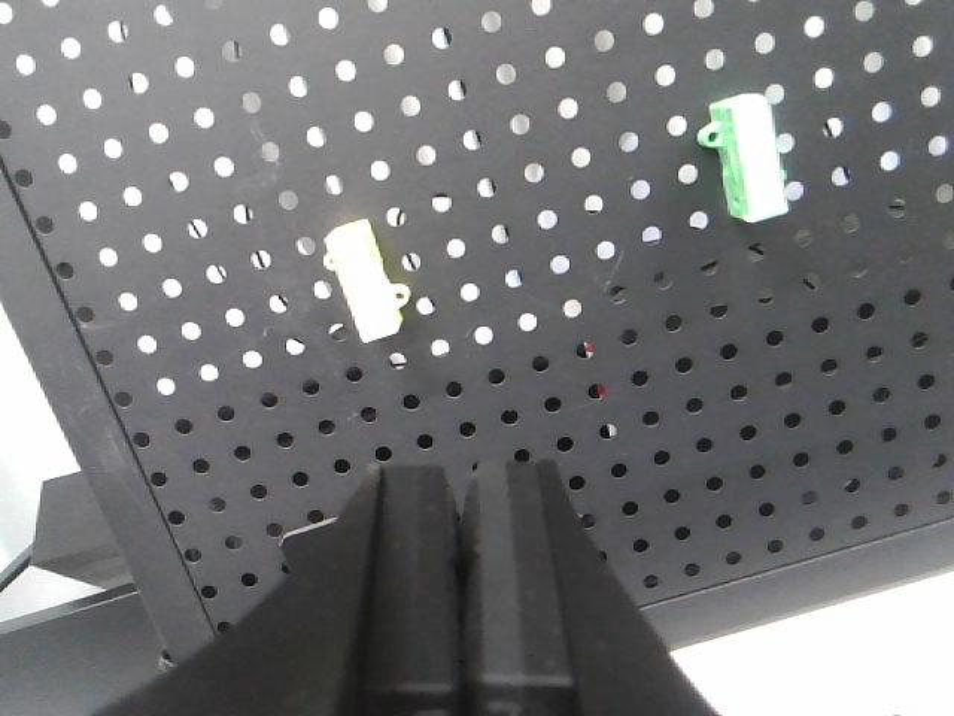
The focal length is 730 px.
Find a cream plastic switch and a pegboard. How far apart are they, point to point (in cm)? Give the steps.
Cream plastic switch: pixel (376, 299), depth ≈ 23.0 cm
Pegboard: pixel (734, 387), depth ≈ 26.5 cm
Difference across the image ≈ 12.8 cm
Depth difference = 26.5 − 23.0 = 3.5 cm
Straight-line distance = √(difference across the image² + depth difference²) = √(12.8² + 3.5²) = 13.3 cm
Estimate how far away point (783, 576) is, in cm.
27.6
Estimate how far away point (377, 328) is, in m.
0.231
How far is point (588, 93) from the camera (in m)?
0.233
